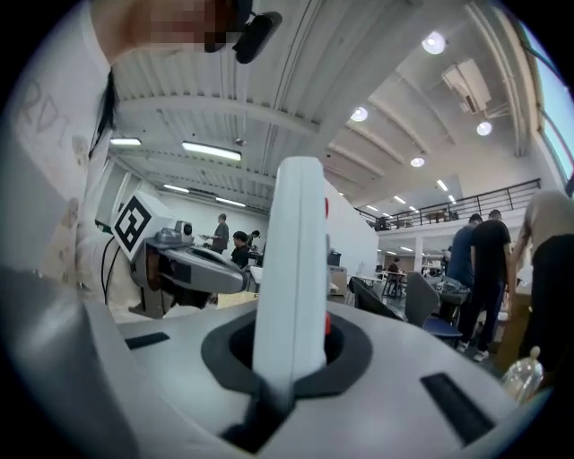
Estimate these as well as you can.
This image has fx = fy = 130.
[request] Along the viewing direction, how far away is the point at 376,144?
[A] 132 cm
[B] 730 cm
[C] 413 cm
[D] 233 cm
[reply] [C]
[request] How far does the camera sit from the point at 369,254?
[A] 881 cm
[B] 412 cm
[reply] [B]
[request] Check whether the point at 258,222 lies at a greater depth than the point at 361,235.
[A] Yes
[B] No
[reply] [A]
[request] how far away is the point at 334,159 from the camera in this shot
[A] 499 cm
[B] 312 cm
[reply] [A]
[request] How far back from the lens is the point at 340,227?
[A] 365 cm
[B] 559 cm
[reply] [A]
